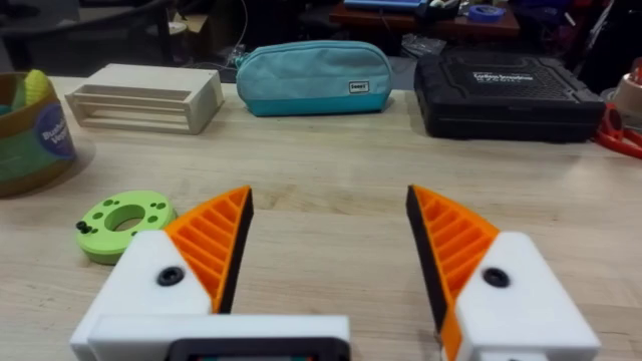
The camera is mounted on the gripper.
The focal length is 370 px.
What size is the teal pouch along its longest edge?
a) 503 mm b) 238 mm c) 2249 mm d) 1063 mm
b
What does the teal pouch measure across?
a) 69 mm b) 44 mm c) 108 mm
c
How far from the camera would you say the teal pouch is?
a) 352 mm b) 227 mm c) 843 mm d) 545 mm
d
